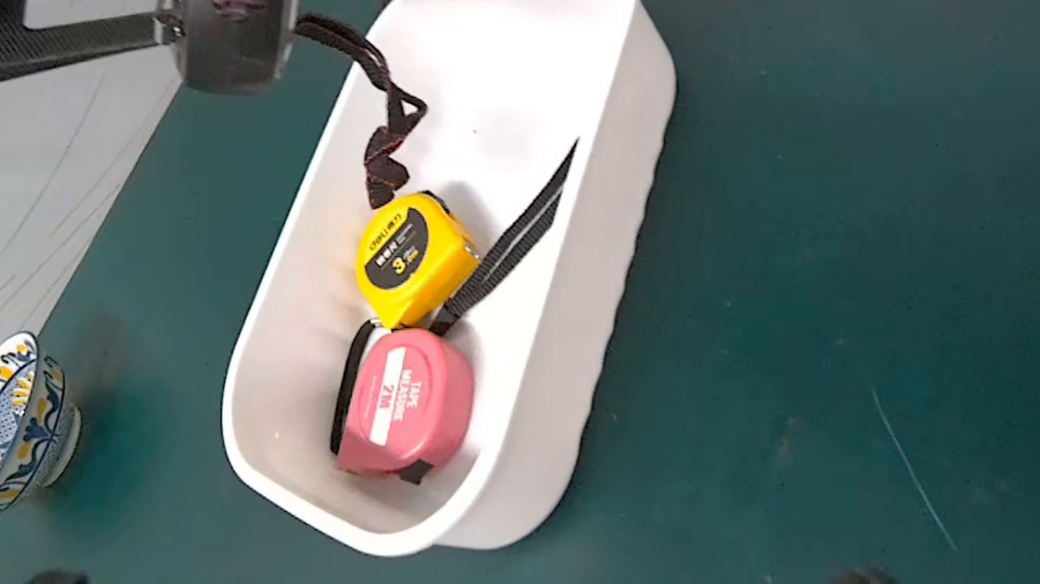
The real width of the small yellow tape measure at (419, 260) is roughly 5.6 centimeters.
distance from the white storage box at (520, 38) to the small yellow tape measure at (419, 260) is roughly 12.8 centimeters
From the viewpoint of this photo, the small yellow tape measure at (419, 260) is 36.4 centimeters away.
